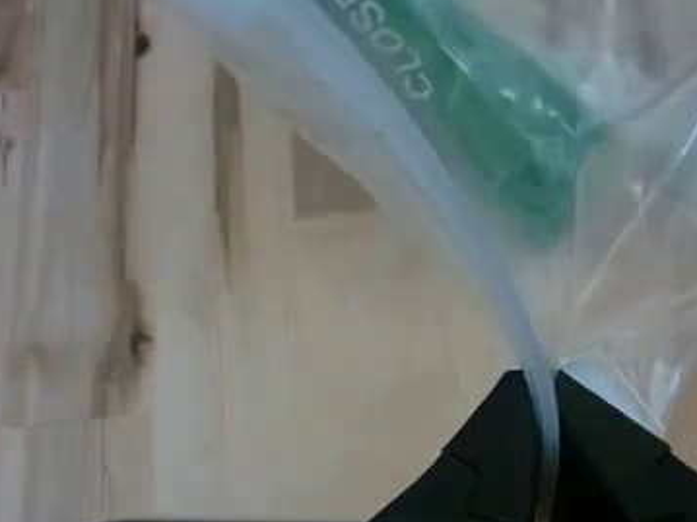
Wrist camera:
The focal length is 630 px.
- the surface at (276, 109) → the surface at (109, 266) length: 7.4 centimeters
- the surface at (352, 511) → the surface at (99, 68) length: 17.1 centimeters
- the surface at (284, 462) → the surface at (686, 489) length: 14.2 centimeters
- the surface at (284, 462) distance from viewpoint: 18.5 centimeters
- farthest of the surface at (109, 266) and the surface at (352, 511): the surface at (109, 266)
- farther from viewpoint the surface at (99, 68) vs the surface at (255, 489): the surface at (99, 68)
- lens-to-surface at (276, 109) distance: 22.2 centimeters
